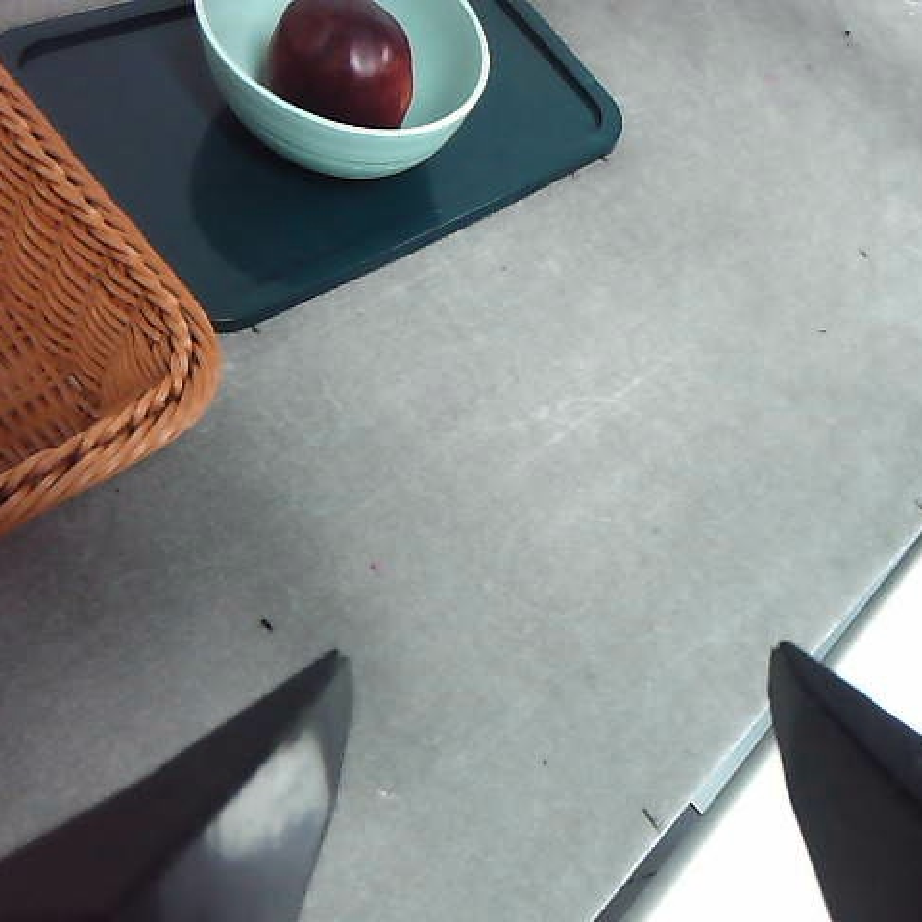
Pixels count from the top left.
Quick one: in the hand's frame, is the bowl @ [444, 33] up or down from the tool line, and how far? Up: 11.4 cm
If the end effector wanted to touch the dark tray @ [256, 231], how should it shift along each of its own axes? Left: 13.1 cm; up: 3.3 cm; forward: 27.5 cm
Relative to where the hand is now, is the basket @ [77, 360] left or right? Left
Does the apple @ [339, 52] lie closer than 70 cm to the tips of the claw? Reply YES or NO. YES
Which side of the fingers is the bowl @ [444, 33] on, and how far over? Left: 5.6 cm
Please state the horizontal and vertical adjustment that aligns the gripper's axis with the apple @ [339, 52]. Left: 9.2 cm; up: 10.2 cm
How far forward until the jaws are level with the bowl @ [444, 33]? About 33.9 cm
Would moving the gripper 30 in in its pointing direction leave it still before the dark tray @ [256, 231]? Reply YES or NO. NO
